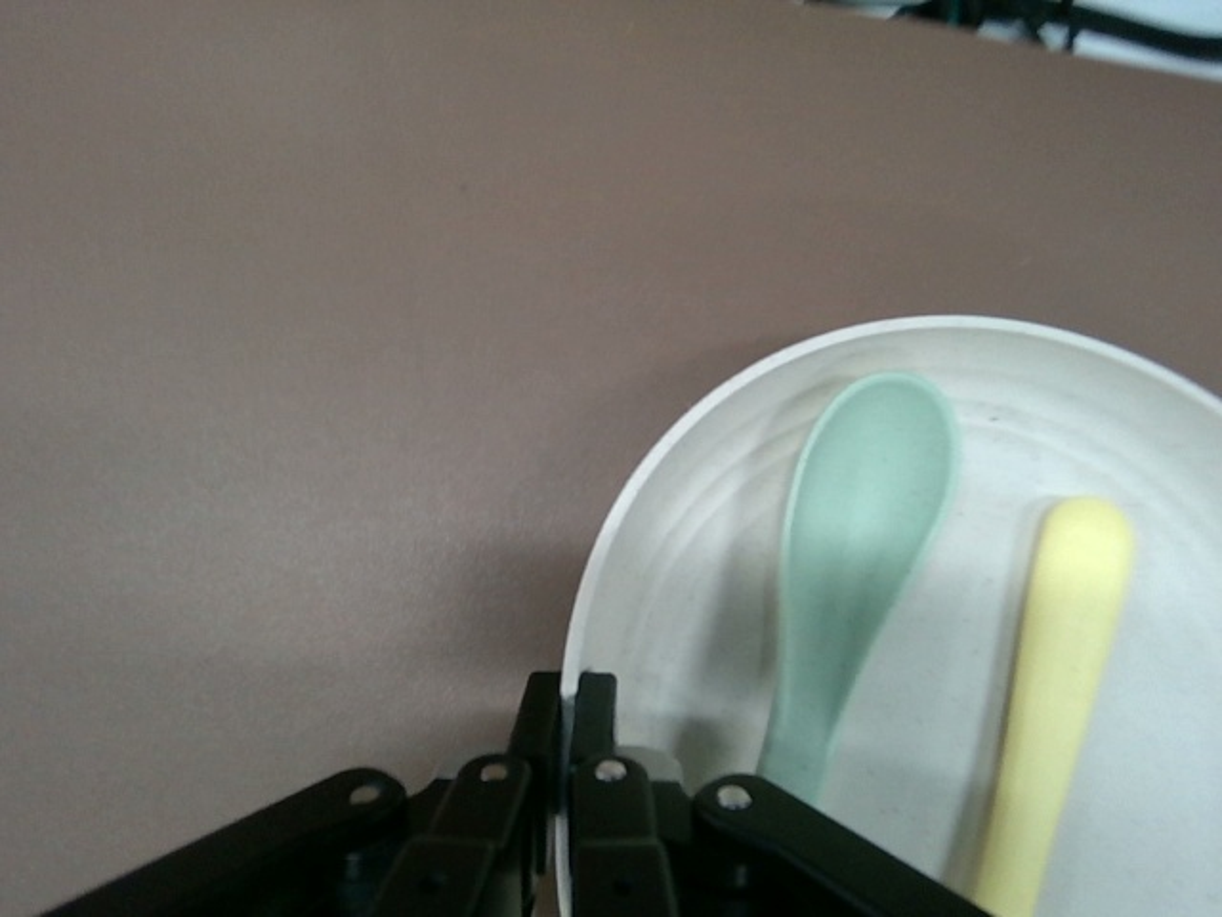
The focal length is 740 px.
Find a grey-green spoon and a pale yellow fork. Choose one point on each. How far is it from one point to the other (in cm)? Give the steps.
Grey-green spoon: at (860, 537), depth ~ 18.4 cm
Pale yellow fork: at (1062, 688), depth ~ 17.7 cm
Gap in the image plane ~ 5.9 cm
Depth gap = 18.4 - 17.7 = 0.7 cm
Total distance = sqrt(gap in the image plane**2 + depth gap**2) = sqrt(5.9**2 + 0.7**2) = 5.9 cm
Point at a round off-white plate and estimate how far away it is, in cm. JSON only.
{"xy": [695, 554], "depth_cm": 18.1}
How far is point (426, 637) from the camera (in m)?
0.185
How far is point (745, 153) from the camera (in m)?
0.211
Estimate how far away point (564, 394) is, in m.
0.197
